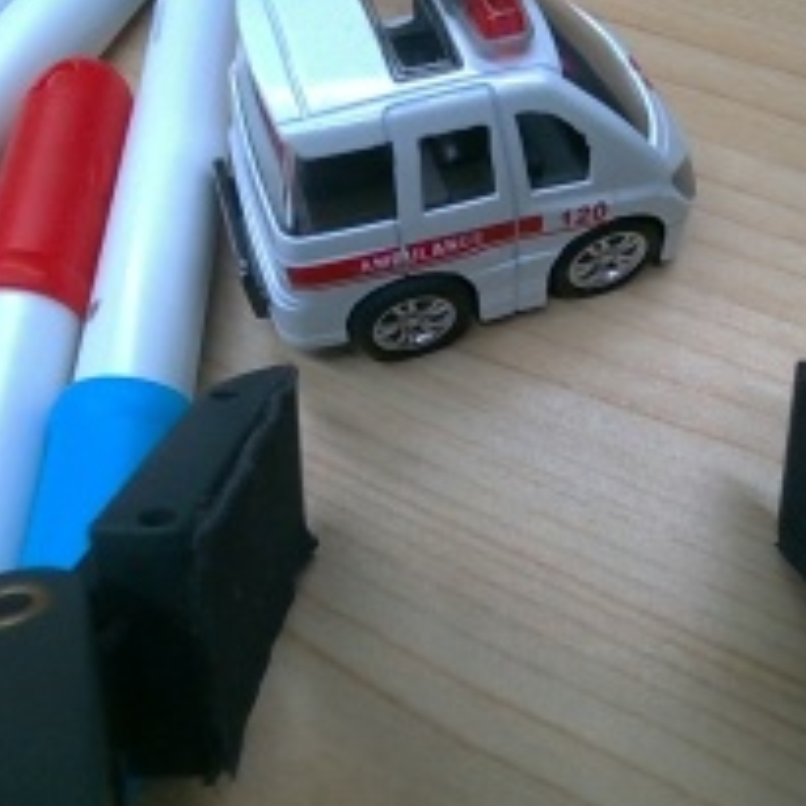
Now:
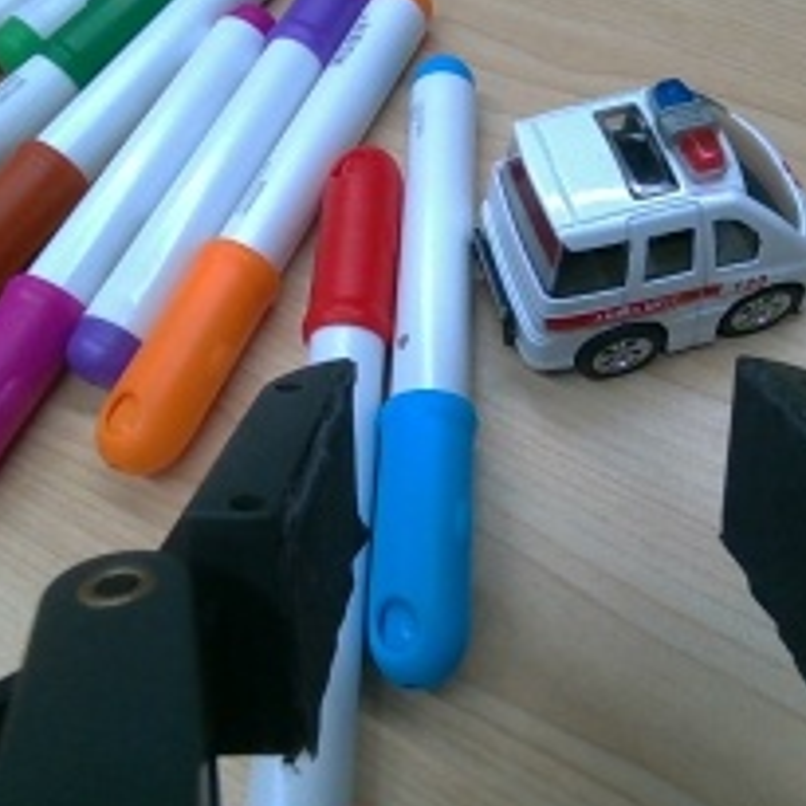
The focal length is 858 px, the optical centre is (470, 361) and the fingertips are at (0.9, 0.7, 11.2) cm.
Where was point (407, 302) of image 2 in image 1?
[111, 258]
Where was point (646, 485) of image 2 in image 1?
[449, 506]
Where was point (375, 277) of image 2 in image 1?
[71, 224]
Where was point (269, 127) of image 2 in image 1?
out of view
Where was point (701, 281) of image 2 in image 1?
[511, 209]
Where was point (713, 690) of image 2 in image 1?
out of view
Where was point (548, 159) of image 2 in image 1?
[276, 32]
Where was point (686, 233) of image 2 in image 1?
[476, 134]
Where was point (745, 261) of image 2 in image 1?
[572, 182]
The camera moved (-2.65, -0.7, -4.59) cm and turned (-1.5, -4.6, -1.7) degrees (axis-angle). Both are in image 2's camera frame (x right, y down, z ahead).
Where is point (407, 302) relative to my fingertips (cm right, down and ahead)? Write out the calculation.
In image 1: (111, 258)
Lens distortion: small
With the camera's turn undone = (111, 258) rotated by (1.5, 4.6, 1.7) degrees = (192, 229)
Disparity in x = 192 - 407 = -215 px
Pixels from centre = 192 - 470 = -278 px
Depth = (focal length × move right - pixels from centre × move ahead) / disparity = (858 × (-2.65) - (-278) × (-4.59)) / (-215) = (-2273.7 - 1276.02) / (-215) = -3549.72 / (-215) = 16.5 cm
Right of the camera = (x - centre x) × depth / focal length = (407 - 470) × 16.5 / 858 = -1.2 cm
Down from the camera = (y - centre y) × depth / focal length = (302 - 361) × 16.5 / 858 = -1.1 cm
From the fingertips = (right, down, depth) - fingertips = (-1.2, -1.1, 16.5) - (0.9, 0.7, 11.2) = (-2.1, -1.8, 5.3) cm
Between the fingers? no
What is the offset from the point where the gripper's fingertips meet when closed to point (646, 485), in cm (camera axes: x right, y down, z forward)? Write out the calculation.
In image 1: (449, 506)
Lens distortion: small
With the camera's turn undone = (449, 506) rotated by (1.5, 4.6, 1.7) degrees = (514, 483)
Disparity in x = 514 - 646 = -132 px
Pixels from centre = 514 - 470 = 44 px
Depth = (focal length × move right - pixels from centre × move ahead) / disparity = (858 × (-2.65) - 44 × (-4.59)) / (-132) = (-2273.7 - (-201.96)) / (-132) = -2071.74 / (-132) = 15.7 cm
Right of the camera = (x - centre x) × depth / focal length = (646 - 470) × 15.7 / 858 = 3.2 cm
Down from the camera = (y - centre y) × depth / focal length = (485 - 361) × 15.7 / 858 = 2.3 cm
From the fingertips = (right, down, depth) - fingertips = (3.2, 2.3, 15.7) - (0.9, 0.7, 11.2) = (2.3, 1.6, 4.5) cm
Between the fingers? no
